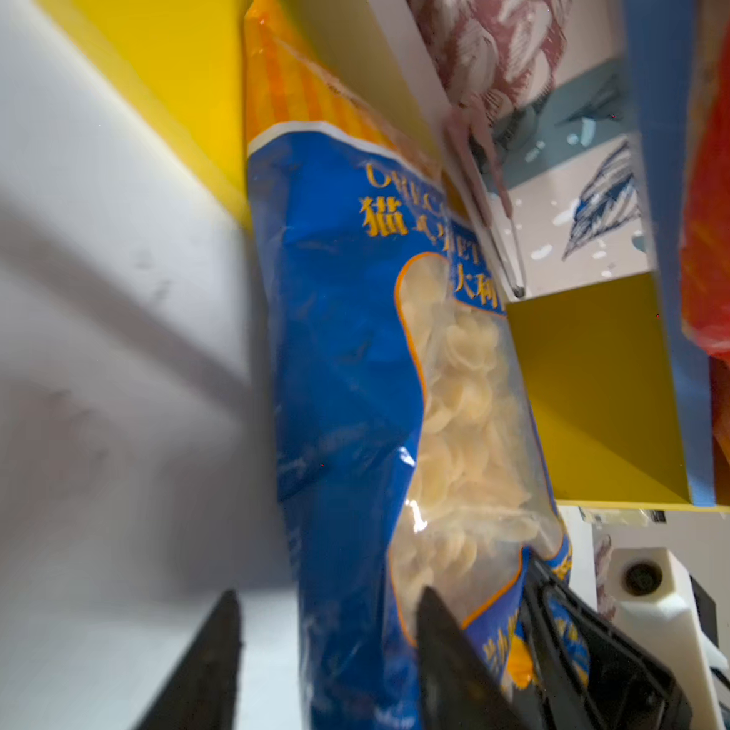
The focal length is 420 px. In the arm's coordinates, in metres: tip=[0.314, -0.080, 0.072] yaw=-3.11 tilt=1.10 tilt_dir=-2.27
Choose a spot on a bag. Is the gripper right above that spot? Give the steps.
Bag: at (402, 329)
Spot straight below the gripper: (172, 573)
Gap right in the image: about 0.039 m
Gap up in the image: about 0.073 m
Image right, in the arm's axes = (cos(yaw), sin(yaw)) = (cos(-3.11), sin(-3.11)) = (-1.000, -0.032)
Image up, in the arm's axes = (-sin(yaw), cos(yaw)) = (0.032, -1.000)
Move = gap right * image right + gap up * image up = 0.039 * (-1.000, -0.032) + 0.073 * (0.032, -1.000) = (-0.037, -0.074) m
New position = tip + move = (0.314, -0.080) + (-0.037, -0.074) = (0.277, -0.154) m
Distance to move = sqrt((-0.037)^2 + (-0.074)^2) = 0.083 m
Lined up (within 0.02 m)? 0.083 >= 0.02, so no
